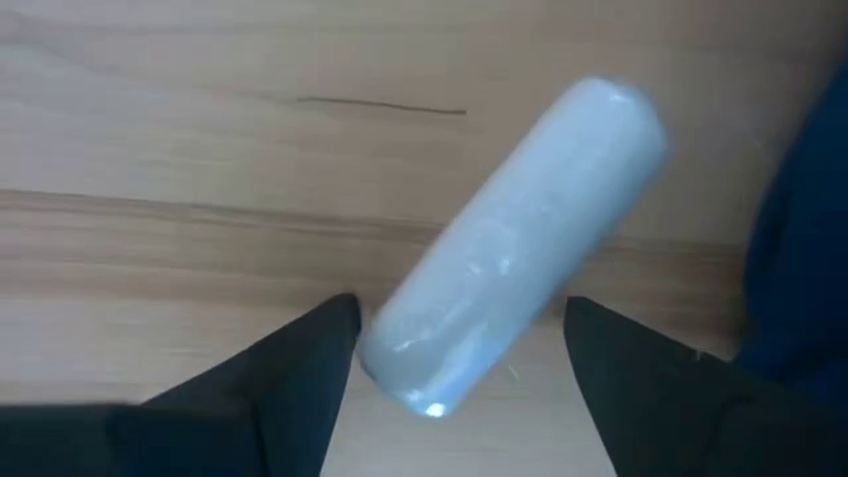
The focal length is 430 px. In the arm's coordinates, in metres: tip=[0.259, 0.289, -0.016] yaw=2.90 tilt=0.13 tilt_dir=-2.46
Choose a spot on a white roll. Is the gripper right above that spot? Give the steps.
White roll: at (517, 245)
Going straight down, the gripper lands at: (464, 309)
Error right in the picture: about 0.008 m
Error up in the picture: about 0.021 m
Picture right, in the arm's axes = (cos(yaw), sin(yaw)) = (cos(2.90), sin(2.90)) = (-0.971, 0.239)
Picture up, in the arm's axes = (-sin(yaw), cos(yaw)) = (-0.239, -0.971)
Move = error right * picture right + error up * picture up = 0.008 * (-0.971, 0.239) + 0.021 * (-0.239, -0.971) = (-0.013, -0.018) m
Target = tip + move = (0.259, 0.289) + (-0.013, -0.018) = (0.246, 0.271) m
Length of the move = sqrt((-0.013)^2 + (-0.018)^2) = 0.022 m
Lined up (within 0.02 m)? 0.022 >= 0.02, so no
